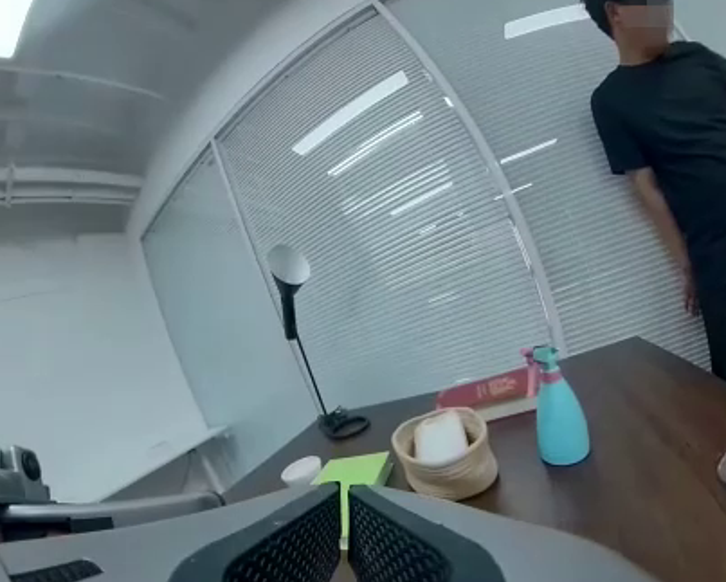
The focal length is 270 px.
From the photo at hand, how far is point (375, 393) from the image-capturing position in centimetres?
109.6

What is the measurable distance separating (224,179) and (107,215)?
147.0cm

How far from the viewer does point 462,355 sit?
95.0 cm

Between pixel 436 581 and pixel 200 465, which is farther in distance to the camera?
pixel 200 465

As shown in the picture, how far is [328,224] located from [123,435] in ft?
5.92

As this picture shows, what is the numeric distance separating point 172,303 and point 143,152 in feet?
4.21

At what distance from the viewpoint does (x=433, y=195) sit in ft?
3.21

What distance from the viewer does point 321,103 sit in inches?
44.90

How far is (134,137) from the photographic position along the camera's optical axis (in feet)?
5.53

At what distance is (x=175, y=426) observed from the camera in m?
1.50

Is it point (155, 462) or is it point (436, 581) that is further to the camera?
point (155, 462)

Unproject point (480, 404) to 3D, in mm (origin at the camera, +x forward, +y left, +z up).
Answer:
(549, -267, -244)

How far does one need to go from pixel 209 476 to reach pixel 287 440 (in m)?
0.79

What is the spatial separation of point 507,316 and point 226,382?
1575 mm

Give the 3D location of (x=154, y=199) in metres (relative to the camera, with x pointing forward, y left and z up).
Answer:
(1.723, 1.525, 0.755)

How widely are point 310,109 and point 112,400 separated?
2.05 meters

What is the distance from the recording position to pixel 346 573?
23.9 cm

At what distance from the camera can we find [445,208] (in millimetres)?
962

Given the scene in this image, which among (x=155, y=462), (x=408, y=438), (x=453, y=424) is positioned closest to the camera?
(x=453, y=424)

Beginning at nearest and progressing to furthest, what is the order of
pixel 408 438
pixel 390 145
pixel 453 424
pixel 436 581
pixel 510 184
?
1. pixel 436 581
2. pixel 453 424
3. pixel 408 438
4. pixel 510 184
5. pixel 390 145

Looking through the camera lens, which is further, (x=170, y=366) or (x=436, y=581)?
(x=170, y=366)

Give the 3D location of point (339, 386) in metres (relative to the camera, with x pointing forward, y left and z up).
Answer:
(1.166, 0.104, -0.428)

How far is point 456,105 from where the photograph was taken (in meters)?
0.92
